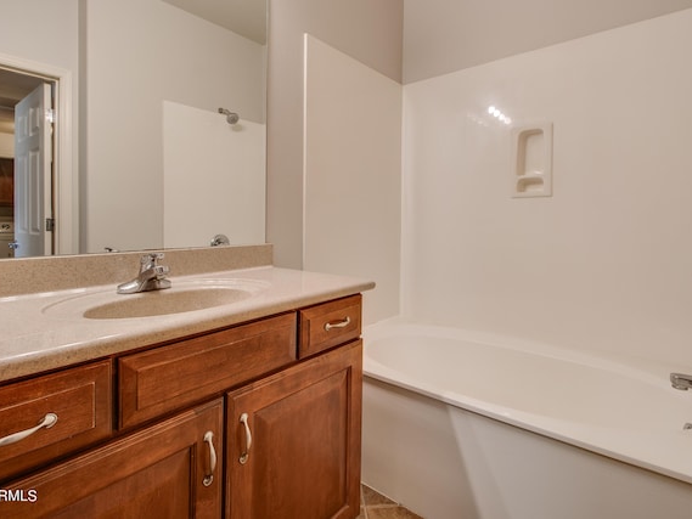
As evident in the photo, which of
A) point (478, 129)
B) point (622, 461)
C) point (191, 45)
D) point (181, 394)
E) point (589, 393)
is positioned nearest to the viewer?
point (181, 394)

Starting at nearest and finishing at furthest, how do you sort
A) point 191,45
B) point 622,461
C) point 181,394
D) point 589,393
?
point 181,394 < point 622,461 < point 191,45 < point 589,393

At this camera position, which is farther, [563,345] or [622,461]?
[563,345]

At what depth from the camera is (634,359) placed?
1.73m

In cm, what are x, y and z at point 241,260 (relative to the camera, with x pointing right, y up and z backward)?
(-41, 0, -154)

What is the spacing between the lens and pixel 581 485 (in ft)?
3.66

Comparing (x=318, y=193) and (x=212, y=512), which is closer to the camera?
(x=212, y=512)

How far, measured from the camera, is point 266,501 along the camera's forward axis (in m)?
0.97

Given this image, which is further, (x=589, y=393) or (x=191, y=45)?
(x=589, y=393)

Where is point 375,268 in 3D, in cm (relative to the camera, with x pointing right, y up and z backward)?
(16, -5, -223)

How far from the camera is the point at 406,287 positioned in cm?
245

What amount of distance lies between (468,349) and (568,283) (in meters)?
0.57

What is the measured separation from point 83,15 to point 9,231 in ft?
2.13

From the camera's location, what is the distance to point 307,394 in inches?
42.1

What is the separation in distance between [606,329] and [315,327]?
148 centimetres

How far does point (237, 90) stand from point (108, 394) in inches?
50.4

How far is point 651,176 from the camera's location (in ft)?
5.56

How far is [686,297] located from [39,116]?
2.36 metres

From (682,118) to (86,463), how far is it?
2230mm

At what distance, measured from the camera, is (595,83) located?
1802 millimetres

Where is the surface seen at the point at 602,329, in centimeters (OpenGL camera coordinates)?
(118, -32, -183)

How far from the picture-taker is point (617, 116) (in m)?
1.75

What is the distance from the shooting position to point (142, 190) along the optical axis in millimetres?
1276
